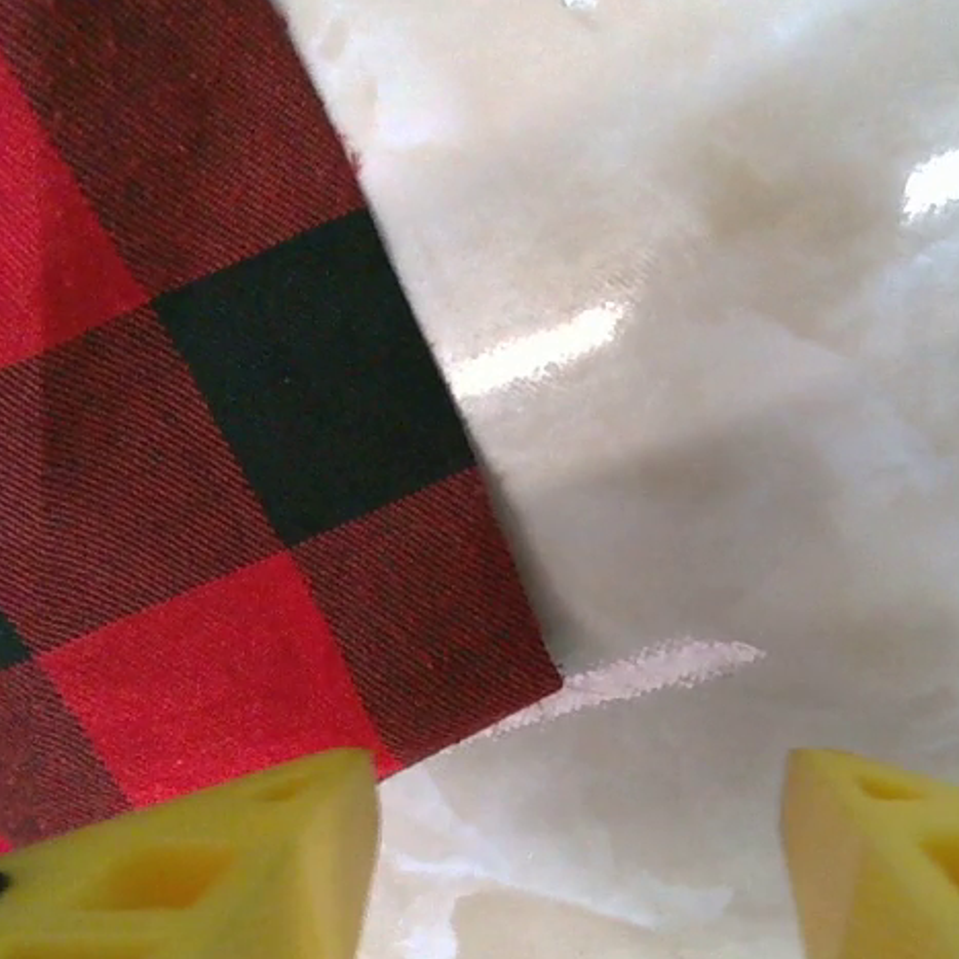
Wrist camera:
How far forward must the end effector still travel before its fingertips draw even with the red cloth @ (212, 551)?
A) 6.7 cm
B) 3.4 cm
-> B
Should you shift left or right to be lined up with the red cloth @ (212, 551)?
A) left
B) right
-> A
